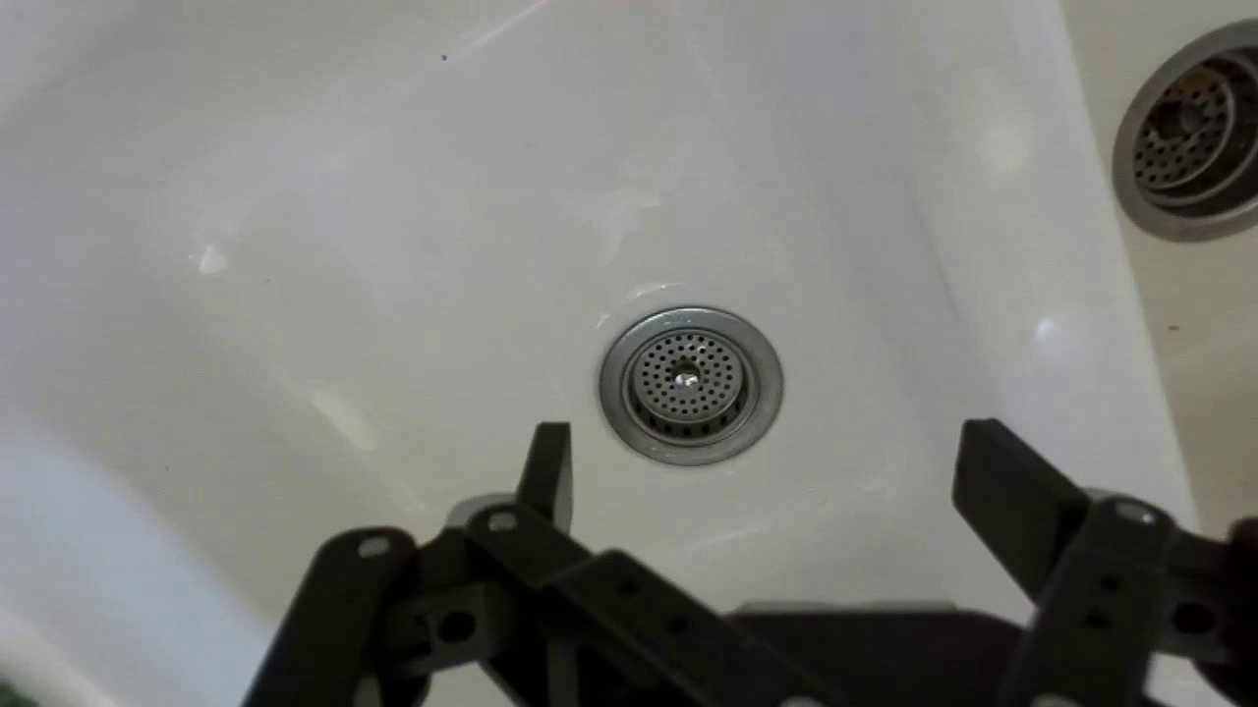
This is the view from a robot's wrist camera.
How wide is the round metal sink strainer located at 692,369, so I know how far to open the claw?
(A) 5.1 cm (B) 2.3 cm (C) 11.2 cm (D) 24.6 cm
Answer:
(C) 11.2 cm
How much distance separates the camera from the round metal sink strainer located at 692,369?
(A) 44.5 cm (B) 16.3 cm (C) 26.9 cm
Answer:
(A) 44.5 cm
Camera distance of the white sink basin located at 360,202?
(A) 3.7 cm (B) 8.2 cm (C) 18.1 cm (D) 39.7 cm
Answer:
(D) 39.7 cm
